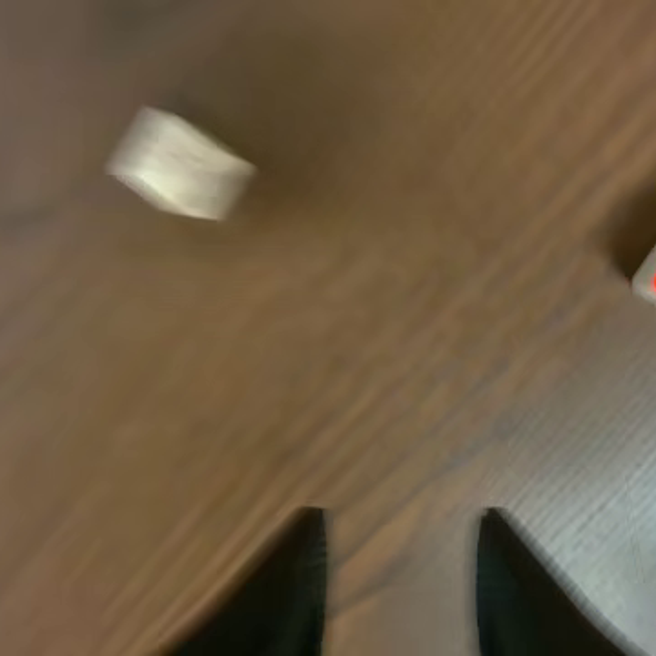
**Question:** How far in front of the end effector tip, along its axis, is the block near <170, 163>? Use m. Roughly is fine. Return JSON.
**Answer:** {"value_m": 0.17}

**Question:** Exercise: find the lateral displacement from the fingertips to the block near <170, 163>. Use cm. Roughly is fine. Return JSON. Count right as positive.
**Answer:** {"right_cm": -9}

